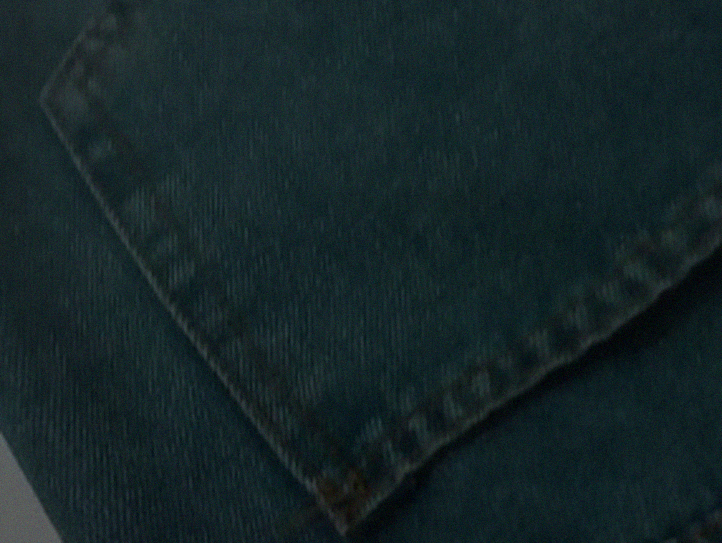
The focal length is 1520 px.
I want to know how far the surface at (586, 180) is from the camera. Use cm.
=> I'd say 25.5 centimetres.
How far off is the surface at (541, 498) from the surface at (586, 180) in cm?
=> Around 5.5 centimetres, point to point.
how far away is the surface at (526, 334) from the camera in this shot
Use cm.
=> It's about 24.8 centimetres away.
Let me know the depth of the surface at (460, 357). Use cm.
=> About 25.0 centimetres.
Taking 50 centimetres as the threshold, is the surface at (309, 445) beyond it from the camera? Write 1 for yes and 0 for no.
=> 0
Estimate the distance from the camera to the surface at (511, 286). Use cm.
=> Depth: 25.2 centimetres.
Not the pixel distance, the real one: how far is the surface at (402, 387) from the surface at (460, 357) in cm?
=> approx 1.1 centimetres
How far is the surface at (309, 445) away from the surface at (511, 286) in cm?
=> ~4.3 centimetres
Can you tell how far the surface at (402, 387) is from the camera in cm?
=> Approximately 25.1 centimetres.
